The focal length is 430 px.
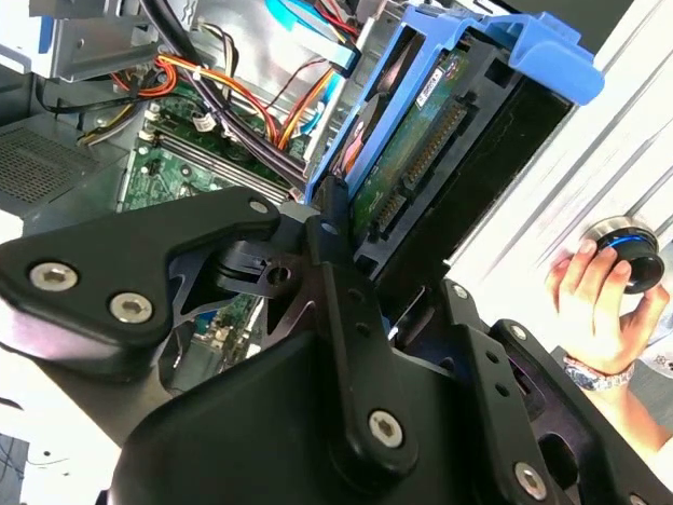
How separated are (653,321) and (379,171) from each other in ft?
1.409

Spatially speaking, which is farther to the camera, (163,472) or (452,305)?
(452,305)

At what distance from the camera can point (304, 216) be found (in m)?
0.128

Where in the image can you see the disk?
[419,139]

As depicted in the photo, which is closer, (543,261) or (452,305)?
(452,305)

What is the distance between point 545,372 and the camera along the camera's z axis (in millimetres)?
107

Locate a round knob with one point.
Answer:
[631, 254]

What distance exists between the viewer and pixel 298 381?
0.244ft

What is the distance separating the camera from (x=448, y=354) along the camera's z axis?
102 mm

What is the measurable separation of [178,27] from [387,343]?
10.86 inches

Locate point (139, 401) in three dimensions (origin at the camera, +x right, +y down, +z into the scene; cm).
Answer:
(-3.1, 2.3, 6.7)

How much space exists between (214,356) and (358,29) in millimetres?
358

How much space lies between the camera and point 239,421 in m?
0.063

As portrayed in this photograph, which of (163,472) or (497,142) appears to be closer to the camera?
(163,472)

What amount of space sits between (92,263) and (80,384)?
0.064 ft

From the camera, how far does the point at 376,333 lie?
0.276 ft

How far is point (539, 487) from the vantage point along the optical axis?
6.8cm

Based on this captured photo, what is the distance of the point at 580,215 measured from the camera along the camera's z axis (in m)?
0.427

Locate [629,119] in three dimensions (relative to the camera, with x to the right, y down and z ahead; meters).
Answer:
(0.263, -0.119, 0.378)
